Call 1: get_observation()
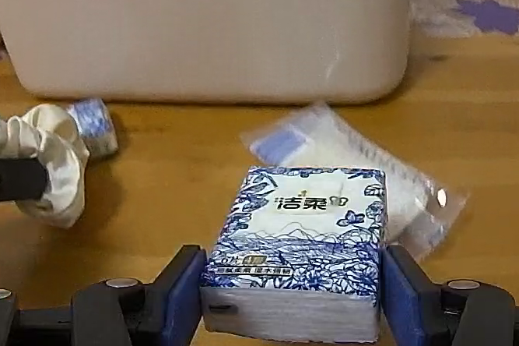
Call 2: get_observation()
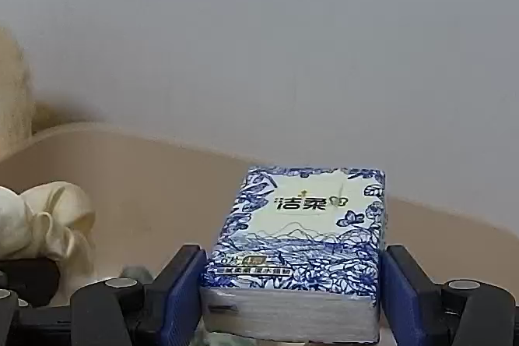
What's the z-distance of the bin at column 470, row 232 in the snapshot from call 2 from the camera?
292 mm
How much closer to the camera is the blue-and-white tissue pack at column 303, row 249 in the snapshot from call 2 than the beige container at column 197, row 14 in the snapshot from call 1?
181 mm
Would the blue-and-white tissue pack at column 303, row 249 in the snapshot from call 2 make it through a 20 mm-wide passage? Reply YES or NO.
NO
